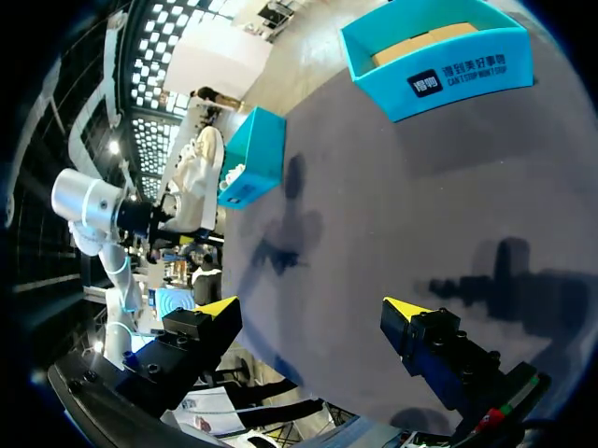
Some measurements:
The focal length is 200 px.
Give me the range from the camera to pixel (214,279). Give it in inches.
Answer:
63.5
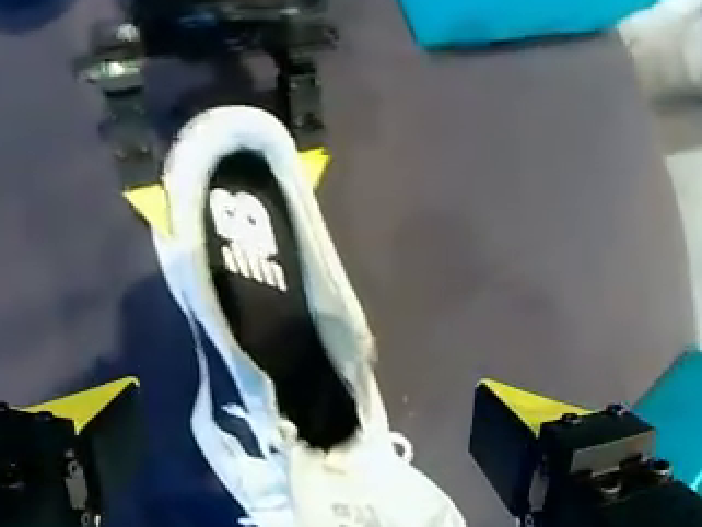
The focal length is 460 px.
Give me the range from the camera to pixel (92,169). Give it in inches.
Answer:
9.9
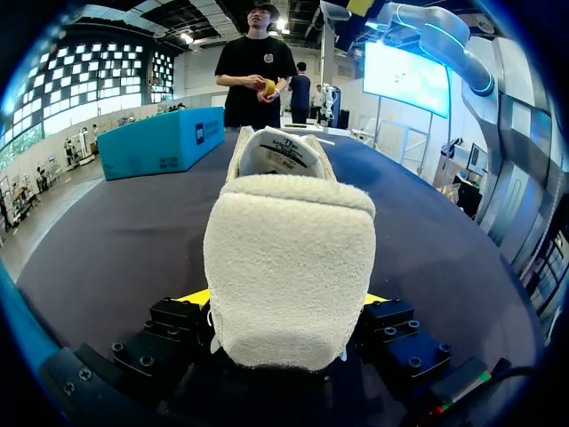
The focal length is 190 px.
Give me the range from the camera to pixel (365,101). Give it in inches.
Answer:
135.0
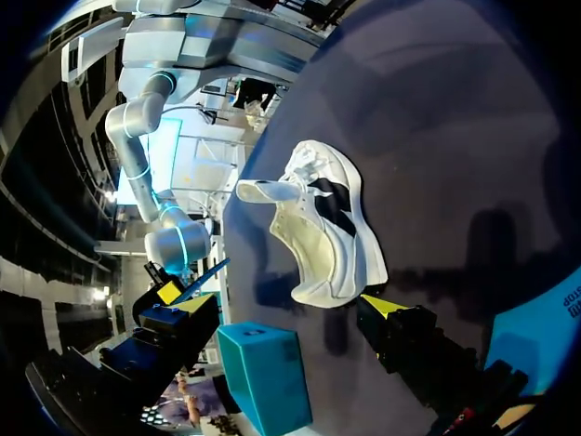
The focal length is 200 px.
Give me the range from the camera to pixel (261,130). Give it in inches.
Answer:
96.4
